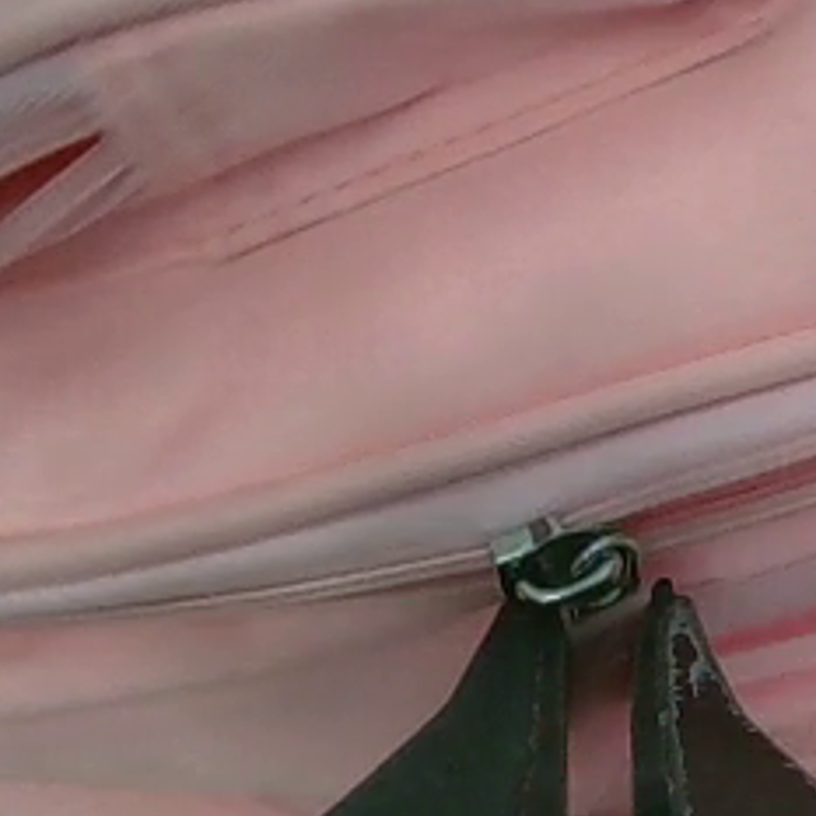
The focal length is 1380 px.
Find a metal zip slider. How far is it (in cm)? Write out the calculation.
Position in the image: (576, 576)
Opposite edges: (493, 558), (639, 582)
Apparent size = sqrt((639 - 493)^2 + (582 - 558)^2) = 148 px
True size ≈ 1.5 cm
Distance = focal length * true size / apparent size = 1380 * 1.5 / 148 = 14.0 cm
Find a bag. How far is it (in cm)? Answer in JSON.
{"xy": [232, 138], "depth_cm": 12.5}
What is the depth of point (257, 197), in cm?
13.1
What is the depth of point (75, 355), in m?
0.131
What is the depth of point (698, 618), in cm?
13.4
